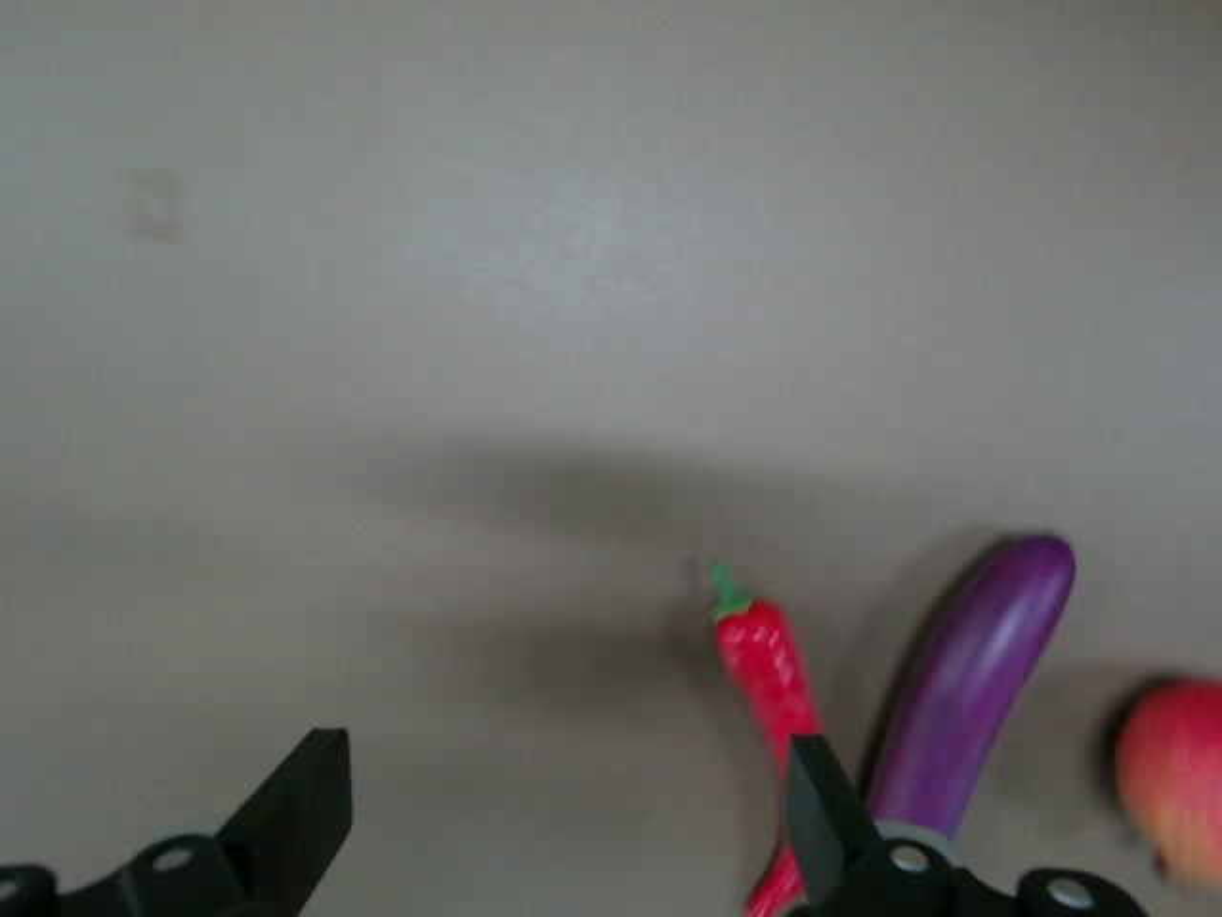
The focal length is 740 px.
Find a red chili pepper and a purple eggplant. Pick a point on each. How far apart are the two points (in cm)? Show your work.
Red chili pepper: pixel (757, 648), depth ≈ 31.2 cm
Purple eggplant: pixel (978, 660), depth ≈ 29.5 cm
Difference across the image ≈ 8.6 cm
Depth difference = 31.2 − 29.5 = 1.7 cm
Total distance = √(difference across the image² + depth difference²) = √(8.6² + 1.7²) = 8.8 cm
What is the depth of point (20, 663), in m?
0.330
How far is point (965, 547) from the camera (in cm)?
32.4
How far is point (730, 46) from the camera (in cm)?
29.1
